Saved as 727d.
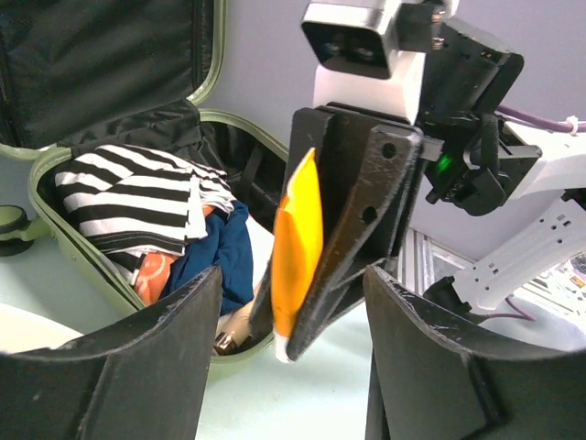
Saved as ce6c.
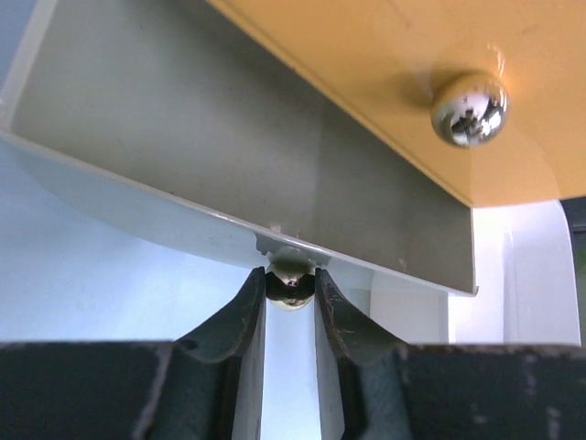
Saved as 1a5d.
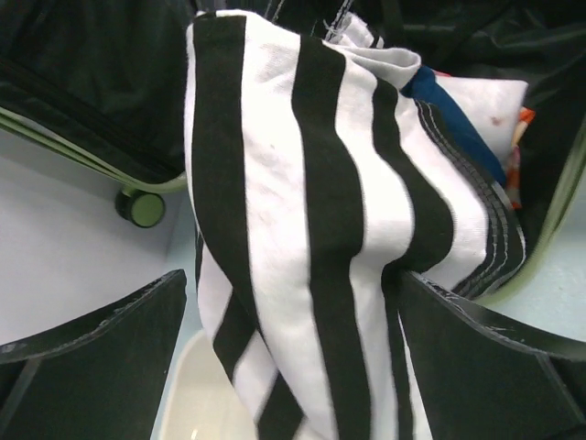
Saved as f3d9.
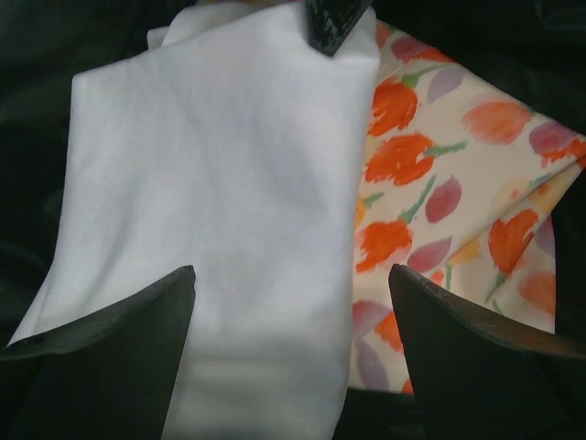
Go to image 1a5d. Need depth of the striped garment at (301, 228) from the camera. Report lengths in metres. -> ~0.111 m.
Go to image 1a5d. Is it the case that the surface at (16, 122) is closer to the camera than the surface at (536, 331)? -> No.
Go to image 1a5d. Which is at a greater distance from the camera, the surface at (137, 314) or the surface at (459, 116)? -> The surface at (459, 116).
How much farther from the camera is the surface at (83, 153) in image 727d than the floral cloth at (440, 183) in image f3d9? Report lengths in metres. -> 0.332 m.
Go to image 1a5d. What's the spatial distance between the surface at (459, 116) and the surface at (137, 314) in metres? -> ~0.357 m.
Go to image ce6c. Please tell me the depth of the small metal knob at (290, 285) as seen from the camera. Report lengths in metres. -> ~0.133 m.
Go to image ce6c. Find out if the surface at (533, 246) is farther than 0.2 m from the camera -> Yes.
